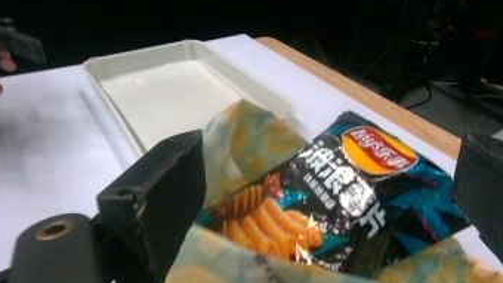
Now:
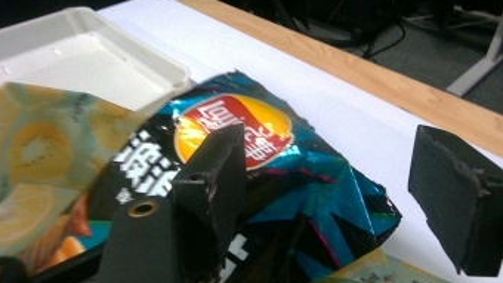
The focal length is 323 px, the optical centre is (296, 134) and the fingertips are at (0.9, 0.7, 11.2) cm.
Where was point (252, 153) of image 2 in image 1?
[393, 163]
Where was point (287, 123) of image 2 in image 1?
[411, 149]
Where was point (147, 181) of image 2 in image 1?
[326, 170]
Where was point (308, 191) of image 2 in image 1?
[420, 192]
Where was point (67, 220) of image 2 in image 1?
[262, 187]
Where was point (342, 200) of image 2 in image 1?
[443, 200]
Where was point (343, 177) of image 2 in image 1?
[446, 186]
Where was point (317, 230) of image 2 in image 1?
[420, 218]
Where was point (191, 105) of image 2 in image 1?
[346, 130]
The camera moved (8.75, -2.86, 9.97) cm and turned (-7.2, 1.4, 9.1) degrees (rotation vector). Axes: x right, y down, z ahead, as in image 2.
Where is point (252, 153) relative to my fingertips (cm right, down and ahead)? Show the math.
Same point in image 1: (393, 163)
Lens distortion: small
With the camera's turn undone = (393, 163) rotated by (7.2, -1.4, -9.1) degrees = (385, 107)
Shift in x = 385 - 252 = 133 px
Pixels from centre = 385 - 296 = 89 px
Depth = (focal length * move right - pixels from centre * move ahead) / shift = (323 * 8.75 - 89 * 9.97) / 133 = (2826.25 - 887.33) / 133 = 1938.92 / 133 = 14.6 cm
Right of the camera = (x - centre x) * depth / focal length = (252 - 296) * 14.6 / 323 = -2.0 cm
Down from the camera = (y - centre y) * depth / focal length = (153 - 134) * 14.6 / 323 = 0.9 cm
From the fingertips = (right, down, depth) - fingertips = (-2.0, 0.9, 14.6) - (0.9, 0.7, 11.2) = (-2.9, 0.2, 3.4) cm
Between the fingers? no
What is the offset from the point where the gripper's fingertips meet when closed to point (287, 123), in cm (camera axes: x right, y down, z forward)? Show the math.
Same point in image 1: (411, 149)
Lens distortion: small
With the camera's turn undone = (411, 149) rotated by (7.2, -1.4, -9.1) degrees = (401, 91)
Shift in x = 401 - 287 = 114 px
Pixels from centre = 401 - 296 = 105 px
Depth = (focal length * move right - pixels from centre * move ahead) / shift = (323 * 8.75 - 105 * 9.97) / 114 = (2826.25 - 1046.85) / 114 = 1779.4 / 114 = 15.6 cm
Right of the camera = (x - centre x) * depth / focal length = (287 - 296) * 15.6 / 323 = -0.4 cm
Down from the camera = (y - centre y) * depth / focal length = (123 - 134) * 15.6 / 323 = -0.5 cm
From the fingertips = (right, down, depth) - fingertips = (-0.4, -0.5, 15.6) - (0.9, 0.7, 11.2) = (-1.3, -1.2, 4.4) cm
Between the fingers? no
